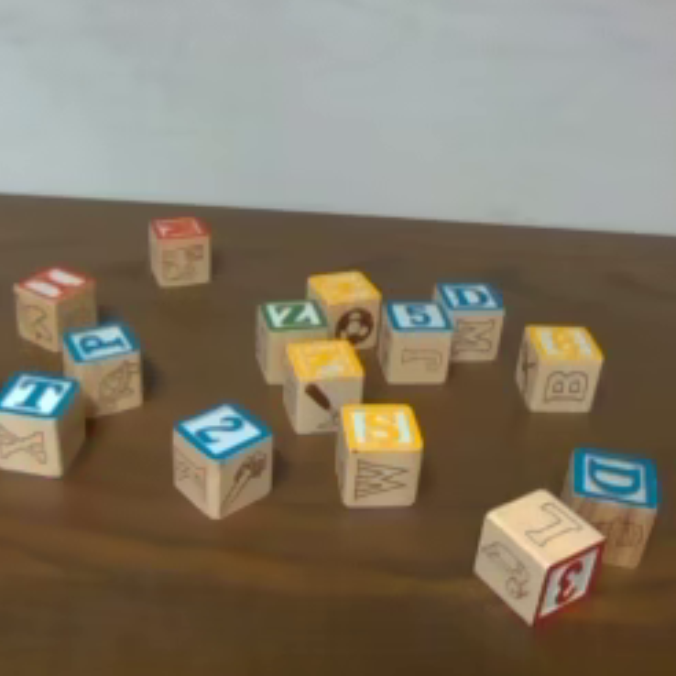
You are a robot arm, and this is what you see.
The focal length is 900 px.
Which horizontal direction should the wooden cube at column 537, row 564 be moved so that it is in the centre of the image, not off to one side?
left
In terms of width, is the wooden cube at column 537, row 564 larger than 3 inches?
nope
